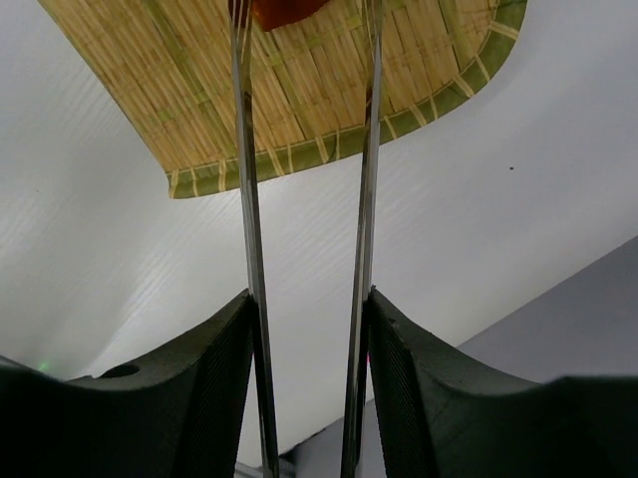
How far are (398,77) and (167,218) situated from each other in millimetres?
172

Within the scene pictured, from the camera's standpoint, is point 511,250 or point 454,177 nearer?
point 454,177

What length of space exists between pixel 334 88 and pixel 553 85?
131 millimetres

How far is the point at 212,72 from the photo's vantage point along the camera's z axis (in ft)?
0.662

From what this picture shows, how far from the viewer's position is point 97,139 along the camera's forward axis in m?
0.234

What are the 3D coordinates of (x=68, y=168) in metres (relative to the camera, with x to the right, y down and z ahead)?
(-0.157, -0.046, 0.243)

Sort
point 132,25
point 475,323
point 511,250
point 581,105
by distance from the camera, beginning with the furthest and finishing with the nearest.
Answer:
point 475,323, point 511,250, point 581,105, point 132,25

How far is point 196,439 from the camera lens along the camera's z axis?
0.074 meters

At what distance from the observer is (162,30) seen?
0.622 feet

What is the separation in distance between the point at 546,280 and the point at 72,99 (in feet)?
1.156

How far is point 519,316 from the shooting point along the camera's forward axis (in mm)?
328

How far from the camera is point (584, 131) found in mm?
242

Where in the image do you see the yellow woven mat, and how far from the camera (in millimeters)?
(329, 81), 208 millimeters

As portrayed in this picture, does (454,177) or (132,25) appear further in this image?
(454,177)

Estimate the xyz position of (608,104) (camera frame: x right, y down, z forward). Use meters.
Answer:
(0.175, -0.084, 0.233)

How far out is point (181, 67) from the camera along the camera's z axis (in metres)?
0.198

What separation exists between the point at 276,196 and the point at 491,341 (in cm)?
22.9

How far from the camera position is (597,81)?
0.226m
